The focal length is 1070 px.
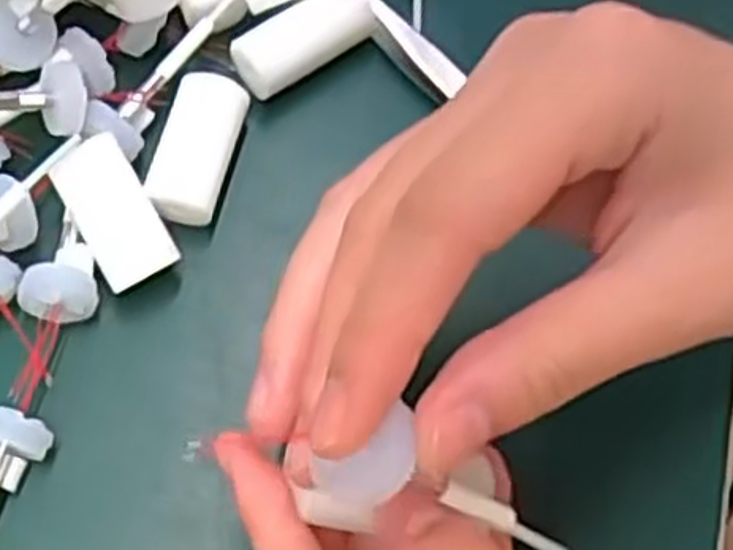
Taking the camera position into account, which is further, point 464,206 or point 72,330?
point 72,330

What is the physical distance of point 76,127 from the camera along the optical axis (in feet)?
0.94

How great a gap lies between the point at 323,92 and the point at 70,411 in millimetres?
120

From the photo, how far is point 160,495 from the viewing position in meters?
0.27

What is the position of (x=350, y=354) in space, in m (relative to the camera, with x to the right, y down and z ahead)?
(-0.003, 0.013, 0.181)

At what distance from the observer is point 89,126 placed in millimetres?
291

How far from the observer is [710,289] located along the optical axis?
0.20m

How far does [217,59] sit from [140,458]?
0.12 metres

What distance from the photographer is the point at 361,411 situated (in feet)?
0.59

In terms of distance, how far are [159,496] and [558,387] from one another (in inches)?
4.82

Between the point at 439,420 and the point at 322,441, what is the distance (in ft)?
0.07

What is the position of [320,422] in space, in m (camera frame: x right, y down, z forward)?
(-0.008, 0.025, 0.180)

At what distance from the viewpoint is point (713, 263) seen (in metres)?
0.20

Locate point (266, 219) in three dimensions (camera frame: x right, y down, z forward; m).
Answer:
(-0.029, -0.016, 0.303)

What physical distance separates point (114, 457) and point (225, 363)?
3.8 cm

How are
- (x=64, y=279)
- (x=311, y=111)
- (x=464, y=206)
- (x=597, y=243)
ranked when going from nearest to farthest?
(x=464, y=206) → (x=597, y=243) → (x=64, y=279) → (x=311, y=111)

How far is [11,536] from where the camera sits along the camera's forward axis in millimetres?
263

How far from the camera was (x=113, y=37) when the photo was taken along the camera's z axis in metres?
0.31

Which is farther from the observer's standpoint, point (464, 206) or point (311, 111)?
point (311, 111)

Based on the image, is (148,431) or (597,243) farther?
(148,431)

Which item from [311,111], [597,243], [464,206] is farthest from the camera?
[311,111]

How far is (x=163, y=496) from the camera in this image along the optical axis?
0.27m

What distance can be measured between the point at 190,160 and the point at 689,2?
18.1 cm
